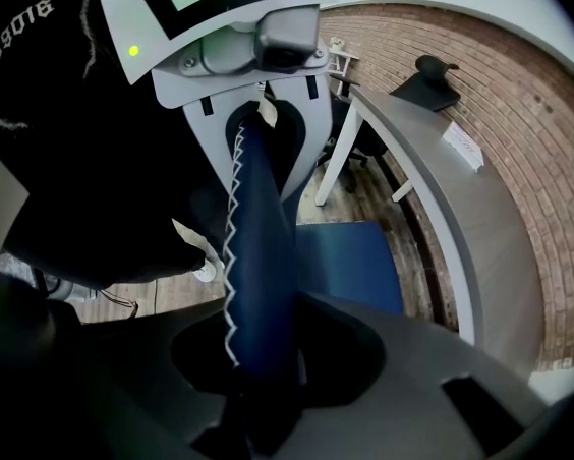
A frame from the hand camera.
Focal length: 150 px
Query: camera to the point at 249,110 longer than camera to the point at 340,197? Format: JSON
Result: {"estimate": false}
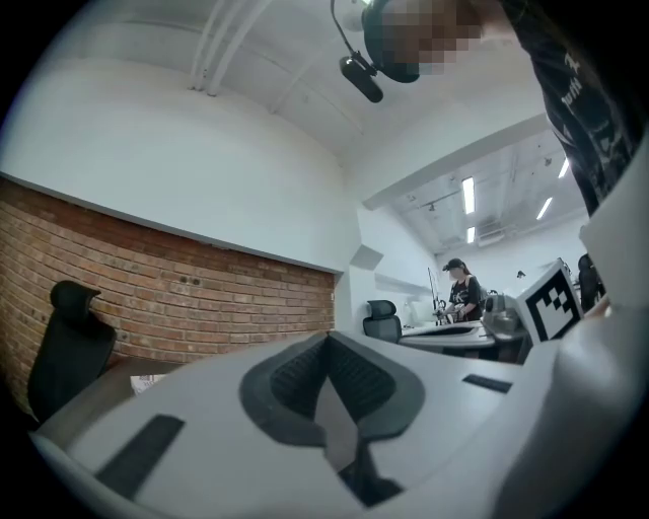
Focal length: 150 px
Query: camera to the point at 424,164 longer than camera to the point at 218,174? Format: JSON
Result: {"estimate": true}
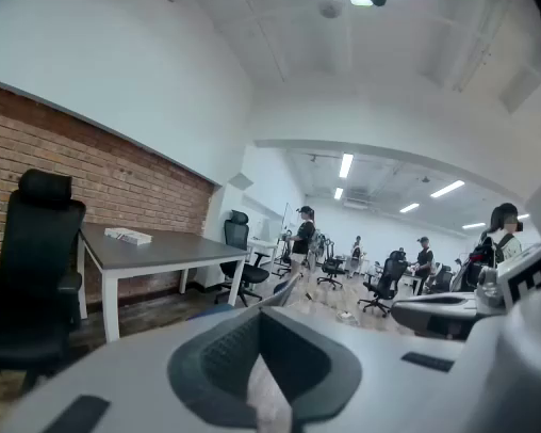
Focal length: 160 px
Query: camera to the point at 384,208 longer than camera to the point at 324,92? Format: JSON
Result: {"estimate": true}
